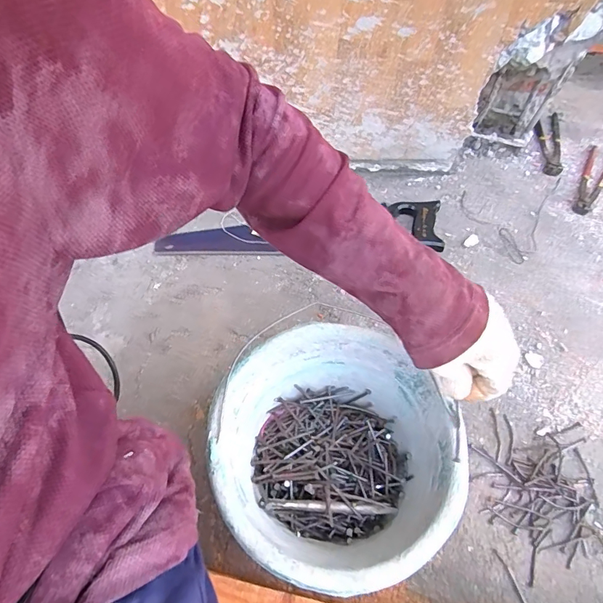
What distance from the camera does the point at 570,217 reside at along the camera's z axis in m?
0.850

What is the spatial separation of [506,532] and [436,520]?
21.2cm

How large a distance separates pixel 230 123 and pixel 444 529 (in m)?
0.396

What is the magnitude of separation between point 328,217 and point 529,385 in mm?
505

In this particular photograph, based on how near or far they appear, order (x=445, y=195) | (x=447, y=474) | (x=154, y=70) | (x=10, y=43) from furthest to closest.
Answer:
(x=445, y=195) → (x=447, y=474) → (x=154, y=70) → (x=10, y=43)

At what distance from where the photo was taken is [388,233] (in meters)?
0.336

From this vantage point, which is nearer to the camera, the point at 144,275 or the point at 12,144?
the point at 12,144

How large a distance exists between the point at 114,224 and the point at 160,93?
76 millimetres

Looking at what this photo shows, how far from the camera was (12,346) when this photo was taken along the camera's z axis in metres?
0.199

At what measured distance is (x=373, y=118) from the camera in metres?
0.764

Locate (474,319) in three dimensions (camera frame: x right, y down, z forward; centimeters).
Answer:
(14.2, 1.5, 35.2)

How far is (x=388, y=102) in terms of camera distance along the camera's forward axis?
2.421 ft

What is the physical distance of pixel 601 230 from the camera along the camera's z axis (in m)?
0.835

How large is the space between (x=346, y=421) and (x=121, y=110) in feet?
1.512

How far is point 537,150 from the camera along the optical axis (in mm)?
947

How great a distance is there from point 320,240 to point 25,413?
23.2 cm

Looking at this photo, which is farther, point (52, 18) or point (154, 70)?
point (154, 70)

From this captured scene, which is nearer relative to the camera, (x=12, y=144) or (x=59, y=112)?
(x=12, y=144)

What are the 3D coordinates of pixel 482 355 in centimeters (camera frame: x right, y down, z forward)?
(15.2, 4.5, 36.0)

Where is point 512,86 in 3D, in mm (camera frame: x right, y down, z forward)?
(433, -442, 869)

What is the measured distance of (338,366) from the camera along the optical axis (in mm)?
555

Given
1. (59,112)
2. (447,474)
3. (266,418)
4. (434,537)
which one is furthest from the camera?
(266,418)

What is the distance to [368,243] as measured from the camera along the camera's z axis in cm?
33.3
